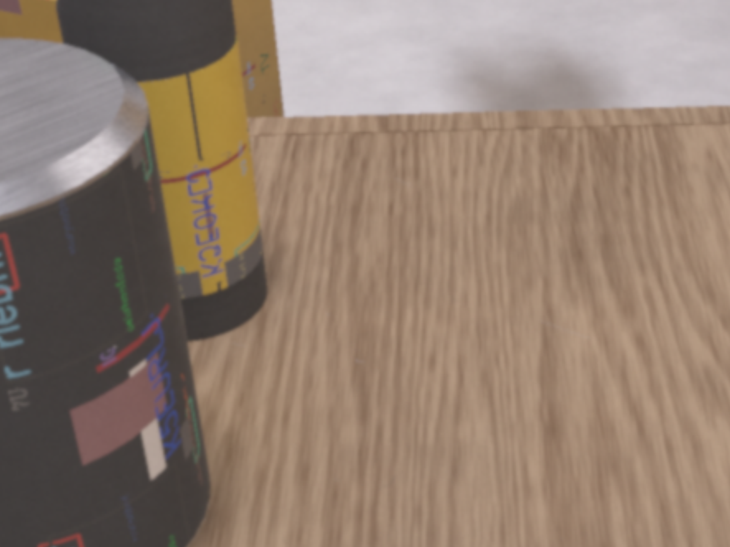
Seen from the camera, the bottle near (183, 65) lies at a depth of 35 cm.
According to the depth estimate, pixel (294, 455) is 35 cm from the camera.
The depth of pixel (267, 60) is 73 cm.
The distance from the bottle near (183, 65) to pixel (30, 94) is 7 cm.
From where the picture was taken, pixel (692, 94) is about 94 cm away.
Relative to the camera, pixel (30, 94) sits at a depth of 28 cm.
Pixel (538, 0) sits 108 cm from the camera.
